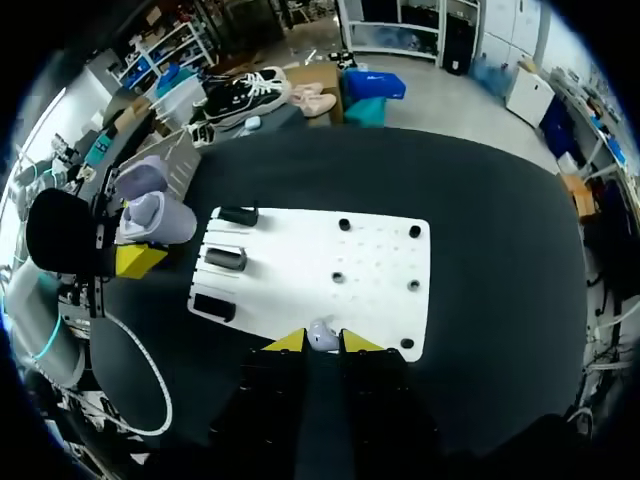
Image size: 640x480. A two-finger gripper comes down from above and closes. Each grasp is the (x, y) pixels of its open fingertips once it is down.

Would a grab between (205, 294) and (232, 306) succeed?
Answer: No

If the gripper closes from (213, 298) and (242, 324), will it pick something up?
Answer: No

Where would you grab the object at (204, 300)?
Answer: [[213, 322], [221, 290]]

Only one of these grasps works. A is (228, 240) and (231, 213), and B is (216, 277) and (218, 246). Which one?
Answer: B

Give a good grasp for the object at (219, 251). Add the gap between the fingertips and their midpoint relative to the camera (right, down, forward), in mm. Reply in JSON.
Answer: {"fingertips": [[228, 278], [235, 245]], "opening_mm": 43, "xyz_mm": [-115, 14, 244]}

